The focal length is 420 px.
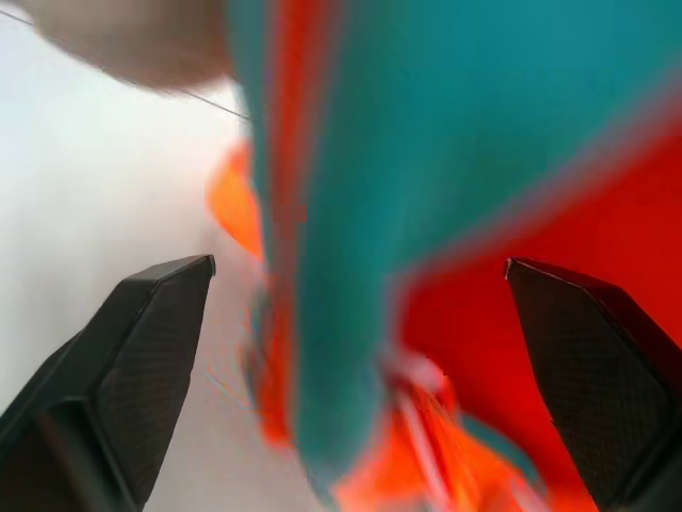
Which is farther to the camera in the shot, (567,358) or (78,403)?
(567,358)

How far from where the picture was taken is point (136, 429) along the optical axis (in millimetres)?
65

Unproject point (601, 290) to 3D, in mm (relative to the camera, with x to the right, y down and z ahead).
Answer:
(46, 6, 73)

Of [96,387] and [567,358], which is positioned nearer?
[96,387]

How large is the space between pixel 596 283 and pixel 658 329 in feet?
0.042

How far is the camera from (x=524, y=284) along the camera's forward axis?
9.4cm

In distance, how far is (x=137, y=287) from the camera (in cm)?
7.4

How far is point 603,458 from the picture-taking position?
6.7cm

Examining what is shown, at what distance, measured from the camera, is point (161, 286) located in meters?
0.073

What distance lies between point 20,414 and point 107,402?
0.010 meters

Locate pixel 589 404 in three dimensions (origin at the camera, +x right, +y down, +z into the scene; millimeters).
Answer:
(43, 25, 71)

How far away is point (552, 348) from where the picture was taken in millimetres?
83

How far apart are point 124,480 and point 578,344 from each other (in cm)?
7.8

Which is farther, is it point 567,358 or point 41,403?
point 567,358

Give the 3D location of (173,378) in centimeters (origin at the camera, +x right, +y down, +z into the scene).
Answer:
(-3.0, 2.3, 7.8)

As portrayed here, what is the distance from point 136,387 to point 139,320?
10 millimetres

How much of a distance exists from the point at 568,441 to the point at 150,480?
0.075 m

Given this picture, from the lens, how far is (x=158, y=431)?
72 mm

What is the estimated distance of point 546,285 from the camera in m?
0.086

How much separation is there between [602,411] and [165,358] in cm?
7.4

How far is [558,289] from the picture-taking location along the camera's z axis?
81 millimetres
